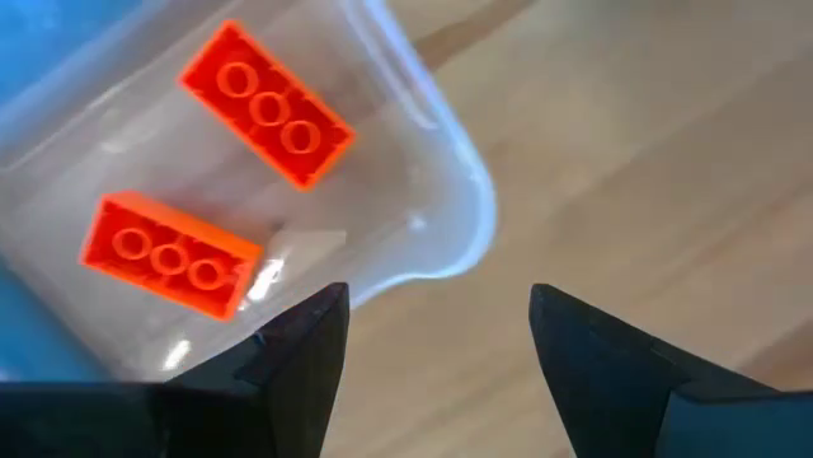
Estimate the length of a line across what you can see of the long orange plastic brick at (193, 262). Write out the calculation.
Real size ≈ 6.6 cm
Endpoints: (94, 222), (248, 285)
Size in pixels = √((248 − 94)² + (285 − 222)²) = 166 px
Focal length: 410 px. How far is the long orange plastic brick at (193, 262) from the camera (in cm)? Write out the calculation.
Distance from the camera = focal length × real size / size in pixels = 410 × 6.6 / 166 = 16.3 cm
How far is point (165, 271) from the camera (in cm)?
17.2
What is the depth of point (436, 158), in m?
0.195
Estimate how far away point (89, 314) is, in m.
0.199
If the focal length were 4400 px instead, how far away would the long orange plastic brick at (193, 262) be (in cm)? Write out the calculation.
Distance from the camera = focal length × real size / size in pixels = 4400 × 6.6 / 166 = 174.9 cm
